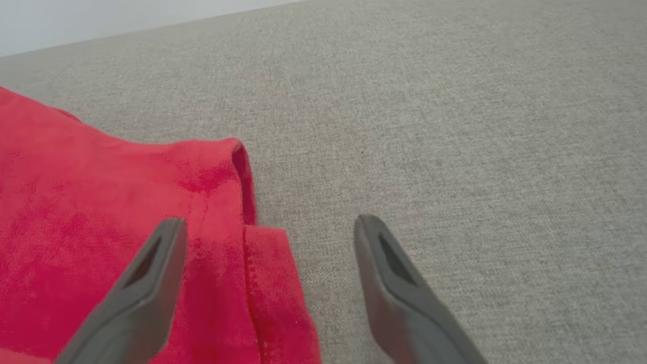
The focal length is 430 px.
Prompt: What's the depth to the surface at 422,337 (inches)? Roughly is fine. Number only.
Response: 3

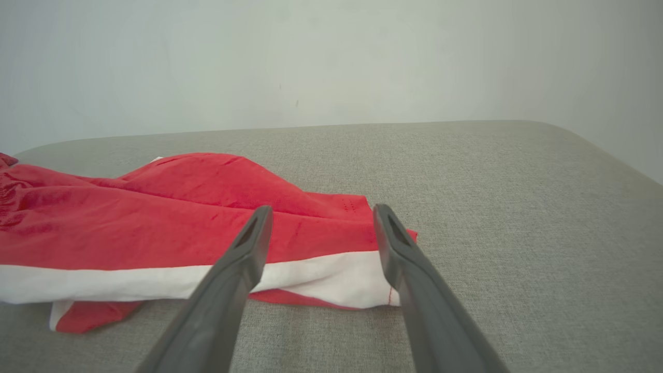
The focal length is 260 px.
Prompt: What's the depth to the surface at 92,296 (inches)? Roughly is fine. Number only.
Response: 6

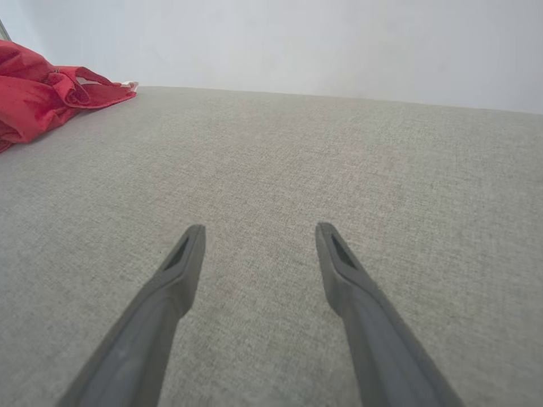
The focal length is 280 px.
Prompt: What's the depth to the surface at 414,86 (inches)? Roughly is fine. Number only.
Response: 18

